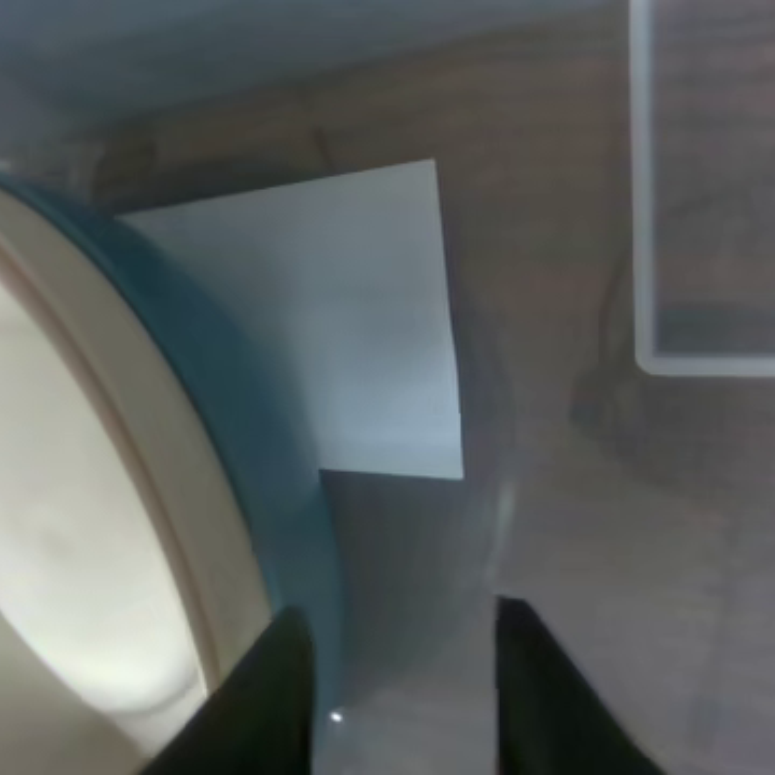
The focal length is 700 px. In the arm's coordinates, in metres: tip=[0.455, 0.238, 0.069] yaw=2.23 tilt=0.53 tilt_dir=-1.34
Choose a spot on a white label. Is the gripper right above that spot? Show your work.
White label: pixel (347, 323)
Where the gripper would land: (537, 479)
Gap right in the picture ≈ -0.049 m
Gap up in the picture ≈ 0.032 m
Picture right, in the arm's axes = (cos(yaw), sin(yaw)) = (cos(2.23), sin(2.23)) = (-0.612, 0.790)
Picture up, in the arm's axes = (-sin(yaw), cos(yaw)) = (-0.790, -0.612)
Move = gap right × picture right + gap up × picture up = -0.049 × (-0.612, 0.790) + 0.032 × (-0.790, -0.612) = (0.005, -0.058) m
Goal = tip + move = (0.455, 0.238) + (0.005, -0.058) = (0.460, 0.180) m
Distance to move = √(0.005² + (-0.058)²) = 0.058 m
Lined up (within 0.02 m)? 0.058 ≥ 0.02, so no
